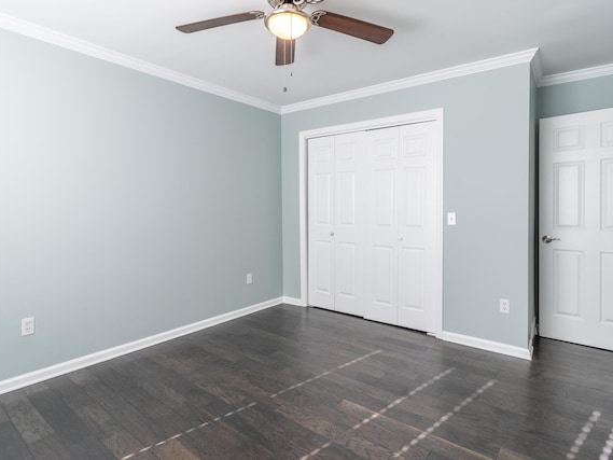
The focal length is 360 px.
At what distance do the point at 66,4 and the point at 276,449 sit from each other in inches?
112

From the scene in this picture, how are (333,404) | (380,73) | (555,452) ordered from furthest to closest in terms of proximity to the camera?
(380,73) → (333,404) → (555,452)

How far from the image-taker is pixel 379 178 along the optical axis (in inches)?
152

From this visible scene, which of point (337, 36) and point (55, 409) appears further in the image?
point (337, 36)

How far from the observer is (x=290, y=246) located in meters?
4.56

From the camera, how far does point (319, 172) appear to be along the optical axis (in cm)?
435

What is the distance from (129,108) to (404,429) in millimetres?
3103

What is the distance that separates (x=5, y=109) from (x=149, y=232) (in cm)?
131

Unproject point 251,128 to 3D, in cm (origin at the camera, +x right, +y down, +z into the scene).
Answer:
(-63, -116, 415)

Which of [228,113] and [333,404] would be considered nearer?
[333,404]

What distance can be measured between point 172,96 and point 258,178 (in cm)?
131

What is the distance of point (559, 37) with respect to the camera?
2680 millimetres

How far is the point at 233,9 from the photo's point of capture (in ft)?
7.36

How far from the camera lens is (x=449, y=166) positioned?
11.0ft

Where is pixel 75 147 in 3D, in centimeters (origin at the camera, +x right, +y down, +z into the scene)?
(-174, -63, 269)

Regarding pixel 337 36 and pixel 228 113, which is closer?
pixel 337 36

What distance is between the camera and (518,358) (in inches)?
119

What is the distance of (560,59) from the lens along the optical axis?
3097 mm

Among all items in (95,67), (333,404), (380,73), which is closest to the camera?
(333,404)

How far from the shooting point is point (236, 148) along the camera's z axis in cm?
398

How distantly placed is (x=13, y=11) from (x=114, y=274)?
1905 mm

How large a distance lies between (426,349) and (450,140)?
6.15 feet

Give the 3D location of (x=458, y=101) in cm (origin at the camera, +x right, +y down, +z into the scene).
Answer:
(135, -115, 331)
